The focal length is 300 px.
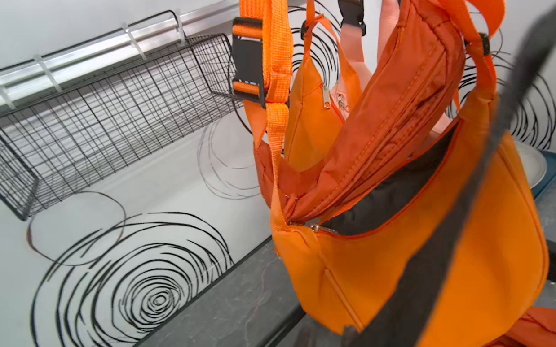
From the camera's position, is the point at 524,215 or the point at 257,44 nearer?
the point at 524,215

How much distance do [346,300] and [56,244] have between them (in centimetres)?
48.3

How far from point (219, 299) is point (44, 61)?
1.398ft

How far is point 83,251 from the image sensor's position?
21.76 inches

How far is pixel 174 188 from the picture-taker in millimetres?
597

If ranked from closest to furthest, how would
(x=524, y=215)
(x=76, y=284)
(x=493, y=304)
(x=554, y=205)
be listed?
(x=524, y=215)
(x=493, y=304)
(x=554, y=205)
(x=76, y=284)

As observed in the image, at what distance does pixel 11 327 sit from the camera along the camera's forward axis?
0.530m

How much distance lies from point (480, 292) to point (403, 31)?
0.667 feet

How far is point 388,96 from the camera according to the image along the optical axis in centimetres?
24.1

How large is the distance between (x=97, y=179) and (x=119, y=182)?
0.036 meters

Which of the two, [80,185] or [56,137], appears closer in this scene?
[56,137]

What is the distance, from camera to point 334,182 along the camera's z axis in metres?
0.270

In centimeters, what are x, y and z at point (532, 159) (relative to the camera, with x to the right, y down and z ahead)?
(49.4, -2.5, 50.9)

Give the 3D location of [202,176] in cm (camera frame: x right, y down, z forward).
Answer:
(-14.0, 0.5, 61.6)

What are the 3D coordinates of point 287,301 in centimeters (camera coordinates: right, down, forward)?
(2.1, 20.2, 51.9)

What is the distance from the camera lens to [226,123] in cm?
61.3

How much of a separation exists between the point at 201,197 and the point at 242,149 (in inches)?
4.67

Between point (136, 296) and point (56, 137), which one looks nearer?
point (56, 137)

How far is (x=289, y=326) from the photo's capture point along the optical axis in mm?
469

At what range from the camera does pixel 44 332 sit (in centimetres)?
55.0

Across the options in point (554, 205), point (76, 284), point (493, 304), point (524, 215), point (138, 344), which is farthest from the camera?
point (138, 344)

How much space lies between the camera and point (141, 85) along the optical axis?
1.661ft

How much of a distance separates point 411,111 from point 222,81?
41.8 centimetres
